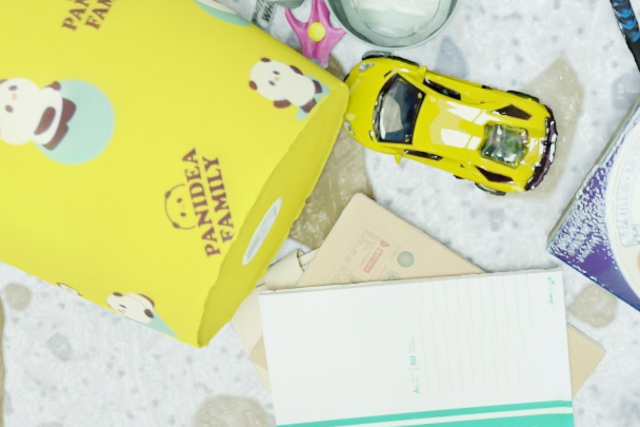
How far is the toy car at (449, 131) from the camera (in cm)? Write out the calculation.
Endpoints: (344, 80), (556, 143)
True size ≈ 15.0 cm
Apparent size = √((556 − 344)² + (143 − 80)²) = 221 px
Focal length ≈ 970 px
Depth = focal length × true size ÷ apparent size = 970 × 15.0 ÷ 221 = 65.8 cm
